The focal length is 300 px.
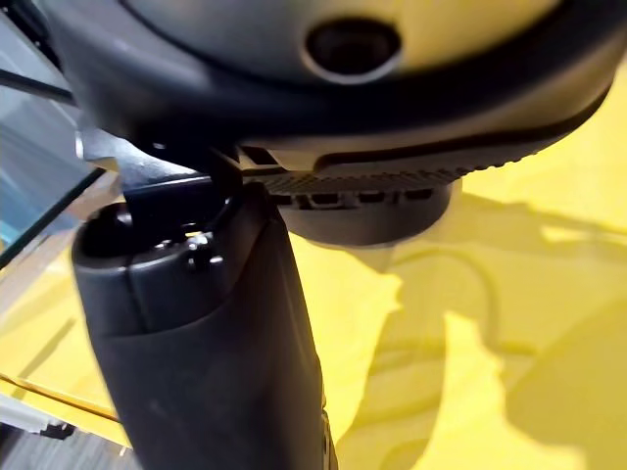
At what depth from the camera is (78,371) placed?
20.9 cm

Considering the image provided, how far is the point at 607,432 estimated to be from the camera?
9.1 cm

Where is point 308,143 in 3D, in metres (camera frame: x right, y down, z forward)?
(-0.002, -0.019, 0.058)

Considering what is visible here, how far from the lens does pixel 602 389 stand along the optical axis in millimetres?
98

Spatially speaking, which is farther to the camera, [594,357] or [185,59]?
[594,357]

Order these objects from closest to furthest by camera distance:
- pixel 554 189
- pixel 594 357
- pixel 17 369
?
1. pixel 594 357
2. pixel 554 189
3. pixel 17 369

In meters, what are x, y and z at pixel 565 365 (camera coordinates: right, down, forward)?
(0.089, 0.046, 0.106)

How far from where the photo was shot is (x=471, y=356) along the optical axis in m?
0.119

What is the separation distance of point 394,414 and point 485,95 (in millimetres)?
116

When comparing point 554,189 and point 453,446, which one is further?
point 554,189

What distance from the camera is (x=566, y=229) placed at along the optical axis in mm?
136

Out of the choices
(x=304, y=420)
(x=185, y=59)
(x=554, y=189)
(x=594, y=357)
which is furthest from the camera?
(x=554, y=189)

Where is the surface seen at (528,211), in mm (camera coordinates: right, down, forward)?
(104, -14, 148)

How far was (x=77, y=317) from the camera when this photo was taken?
0.257m

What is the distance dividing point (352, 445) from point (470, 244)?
0.105 meters

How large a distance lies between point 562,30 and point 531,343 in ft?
0.359

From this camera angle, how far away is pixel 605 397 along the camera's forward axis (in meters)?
0.096

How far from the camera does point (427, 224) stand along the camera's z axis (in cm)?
15.1

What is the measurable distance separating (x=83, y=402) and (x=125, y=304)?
20.7 cm

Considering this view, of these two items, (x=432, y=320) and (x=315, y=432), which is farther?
(x=432, y=320)

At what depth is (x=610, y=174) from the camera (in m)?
0.143

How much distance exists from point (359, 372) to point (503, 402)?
0.055 metres

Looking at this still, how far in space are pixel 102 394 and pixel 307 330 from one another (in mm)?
187
